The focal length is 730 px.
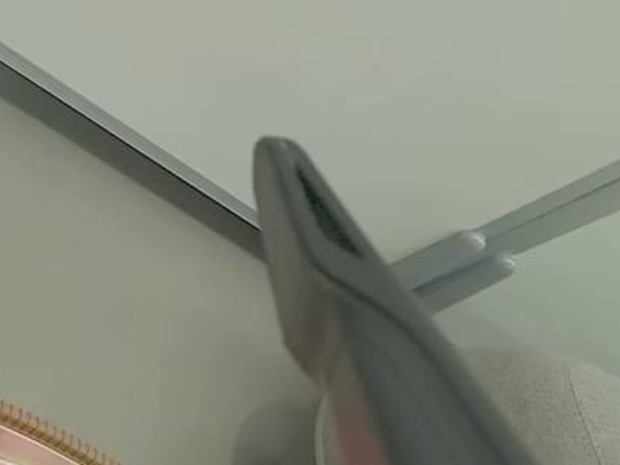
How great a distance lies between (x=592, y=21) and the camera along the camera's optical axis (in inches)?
27.70

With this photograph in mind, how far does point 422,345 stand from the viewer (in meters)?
0.08

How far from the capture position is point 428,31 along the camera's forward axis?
0.69m

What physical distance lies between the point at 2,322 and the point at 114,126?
9.45 inches

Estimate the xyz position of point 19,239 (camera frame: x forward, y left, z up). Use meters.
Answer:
(0.657, 0.269, -0.012)

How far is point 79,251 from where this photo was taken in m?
0.71

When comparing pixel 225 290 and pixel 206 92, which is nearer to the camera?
pixel 206 92

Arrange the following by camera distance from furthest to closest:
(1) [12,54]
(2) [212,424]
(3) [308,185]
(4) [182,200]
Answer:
(4) [182,200], (2) [212,424], (1) [12,54], (3) [308,185]

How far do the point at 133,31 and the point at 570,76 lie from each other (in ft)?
1.34

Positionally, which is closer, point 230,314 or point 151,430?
point 151,430

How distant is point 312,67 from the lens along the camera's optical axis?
0.70 metres

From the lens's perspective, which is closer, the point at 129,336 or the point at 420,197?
the point at 129,336

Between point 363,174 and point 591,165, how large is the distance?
22.8cm

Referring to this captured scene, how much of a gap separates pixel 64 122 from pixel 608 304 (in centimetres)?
72.0

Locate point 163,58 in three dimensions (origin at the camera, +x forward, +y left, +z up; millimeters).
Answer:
(671, 132, 164)

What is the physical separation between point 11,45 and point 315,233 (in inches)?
25.01

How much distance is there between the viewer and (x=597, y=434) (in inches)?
24.50

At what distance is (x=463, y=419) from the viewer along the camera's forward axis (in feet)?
0.24

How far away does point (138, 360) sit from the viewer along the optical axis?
2.355ft

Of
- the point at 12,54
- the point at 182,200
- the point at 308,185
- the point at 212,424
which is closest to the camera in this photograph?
the point at 308,185

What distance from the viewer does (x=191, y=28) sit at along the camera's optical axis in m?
0.65

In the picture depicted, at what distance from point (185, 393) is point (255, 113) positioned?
29.2 cm

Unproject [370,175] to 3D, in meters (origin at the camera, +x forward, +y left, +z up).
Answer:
(0.832, -0.063, 0.063)
